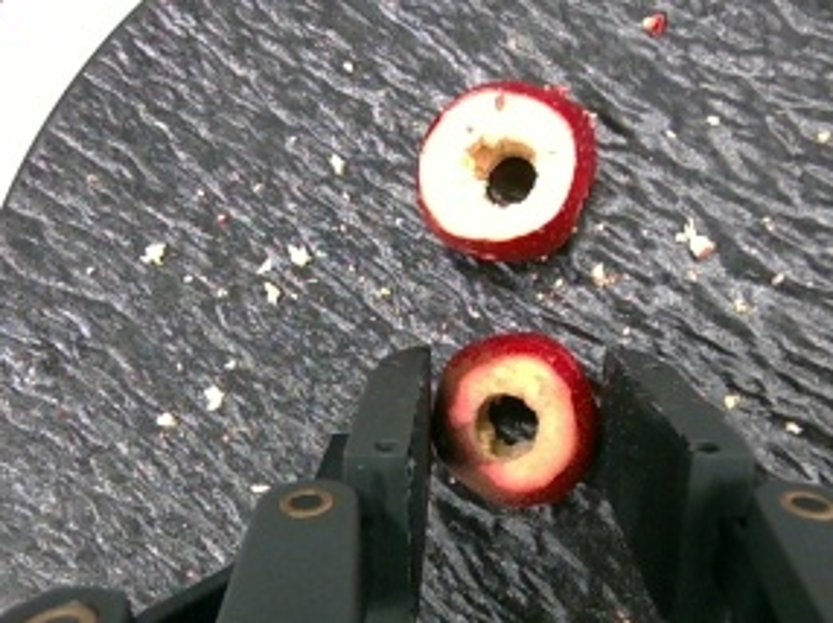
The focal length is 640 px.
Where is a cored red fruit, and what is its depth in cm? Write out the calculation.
Position in the image: (516, 406)
Opposite edges: (515, 336), (515, 505)
Apparent size = 505 − 336 = 169 px
Actual size ≈ 2.3 cm
Distance from the camera = focal length × actual size / apparent size = 640 × 2.3 / 169 = 8.7 cm
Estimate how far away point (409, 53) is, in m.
0.12
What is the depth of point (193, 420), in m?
0.13
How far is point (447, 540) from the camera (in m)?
0.12
